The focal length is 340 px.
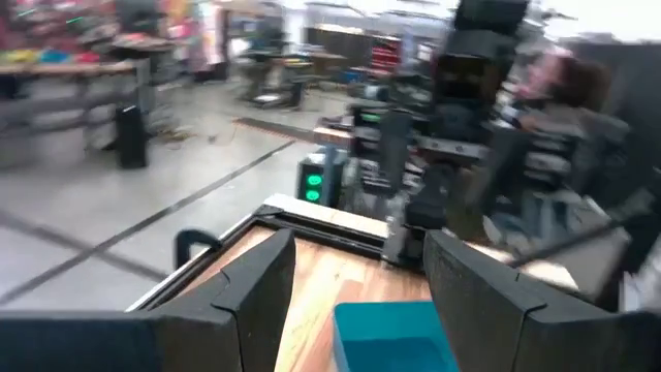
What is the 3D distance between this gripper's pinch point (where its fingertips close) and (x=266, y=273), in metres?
0.044

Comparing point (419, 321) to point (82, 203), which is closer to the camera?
point (419, 321)

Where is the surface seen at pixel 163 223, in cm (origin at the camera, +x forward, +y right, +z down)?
(238.3, -120.8, 25.0)

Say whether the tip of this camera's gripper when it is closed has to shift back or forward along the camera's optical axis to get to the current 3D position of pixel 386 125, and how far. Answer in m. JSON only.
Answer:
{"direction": "forward", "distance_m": 0.176}

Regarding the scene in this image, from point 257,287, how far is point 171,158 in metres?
3.918

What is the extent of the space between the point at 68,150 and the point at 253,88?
10.442 feet

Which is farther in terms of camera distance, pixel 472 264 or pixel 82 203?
pixel 82 203

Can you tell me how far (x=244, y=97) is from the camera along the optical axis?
6.062 metres

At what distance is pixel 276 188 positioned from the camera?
323.9 centimetres

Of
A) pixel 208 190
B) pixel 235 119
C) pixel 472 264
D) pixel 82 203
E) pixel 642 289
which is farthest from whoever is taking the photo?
pixel 235 119

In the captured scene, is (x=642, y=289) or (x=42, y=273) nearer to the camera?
(x=642, y=289)

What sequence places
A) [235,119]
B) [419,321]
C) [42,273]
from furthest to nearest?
1. [235,119]
2. [42,273]
3. [419,321]

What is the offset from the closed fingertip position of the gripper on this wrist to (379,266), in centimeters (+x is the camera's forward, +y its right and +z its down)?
(60.6, 9.0, 14.6)

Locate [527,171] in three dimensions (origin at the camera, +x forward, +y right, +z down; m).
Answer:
(0.266, 0.156, -0.014)

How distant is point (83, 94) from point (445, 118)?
13.761ft

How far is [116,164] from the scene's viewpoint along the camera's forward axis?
323.3cm

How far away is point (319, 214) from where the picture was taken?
2.848ft

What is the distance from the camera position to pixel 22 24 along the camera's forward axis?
123.14 inches

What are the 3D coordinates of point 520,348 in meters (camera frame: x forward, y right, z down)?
(0.061, 0.035, 0.030)

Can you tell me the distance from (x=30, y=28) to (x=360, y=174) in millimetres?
3455

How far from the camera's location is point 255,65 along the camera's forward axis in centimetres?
577.0

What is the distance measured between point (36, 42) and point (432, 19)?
15.364ft

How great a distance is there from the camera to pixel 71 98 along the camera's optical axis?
319.8 cm

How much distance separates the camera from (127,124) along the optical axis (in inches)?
120.47

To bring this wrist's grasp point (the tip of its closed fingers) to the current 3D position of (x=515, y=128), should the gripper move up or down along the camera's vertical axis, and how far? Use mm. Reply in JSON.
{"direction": "up", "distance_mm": 65}

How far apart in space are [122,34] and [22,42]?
0.962m

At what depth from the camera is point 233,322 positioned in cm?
5.6
